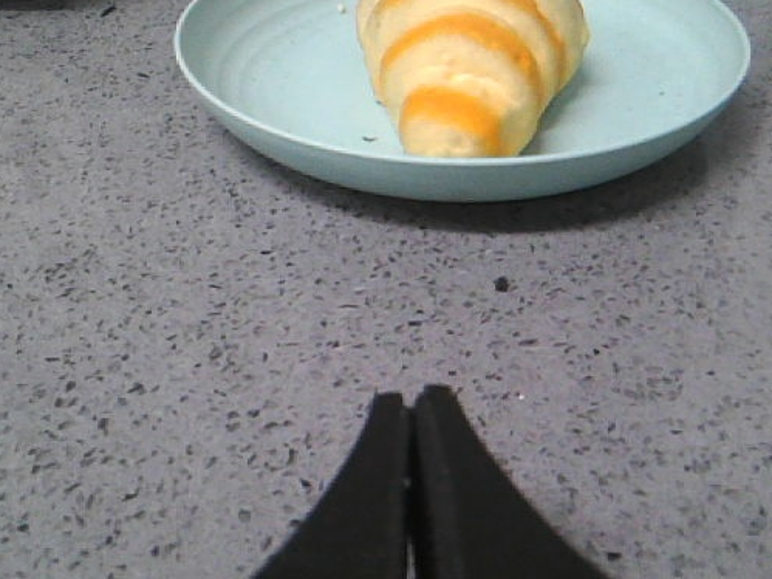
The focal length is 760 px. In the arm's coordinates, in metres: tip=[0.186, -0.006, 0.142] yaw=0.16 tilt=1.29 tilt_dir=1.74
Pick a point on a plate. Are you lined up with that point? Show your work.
Plate: at (274, 58)
Where the gripper would land if lowered vertically: (427, 576)
Error right in the image ≈ -0.054 m
Error up in the image ≈ 0.210 m
Image right, in the arm's axes = (cos(yaw), sin(yaw)) = (cos(0.16), sin(0.16)) = (0.987, 0.159)
Image up, in the arm's axes = (-sin(yaw), cos(yaw)) = (-0.159, 0.987)
Move = error right × image right + error up × image up = -0.054 × (0.987, 0.159) + 0.210 × (-0.159, 0.987) = (-0.087, 0.199) m
Goal = tip + move = (0.186, -0.006) + (-0.087, 0.199) = (0.099, 0.193) m
Length of the move = √((-0.087)² + 0.199²) = 0.217 m
Lined up (within 0.02 m)? 0.217 ≥ 0.02, so no
